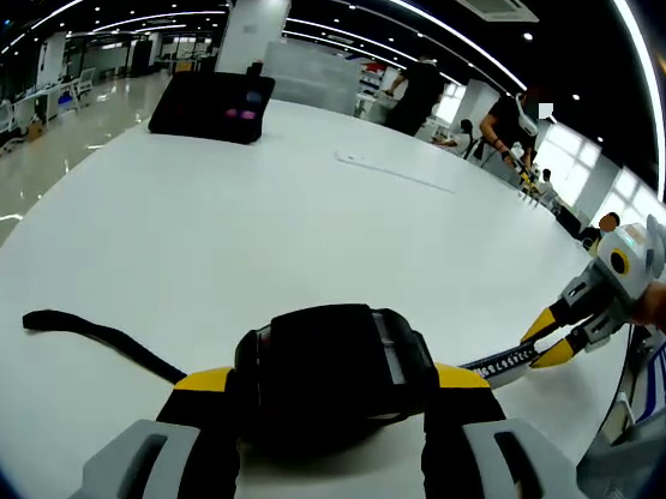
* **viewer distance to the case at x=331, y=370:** 7.1 cm
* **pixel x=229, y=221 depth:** 23.9 cm
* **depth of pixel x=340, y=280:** 22.3 cm
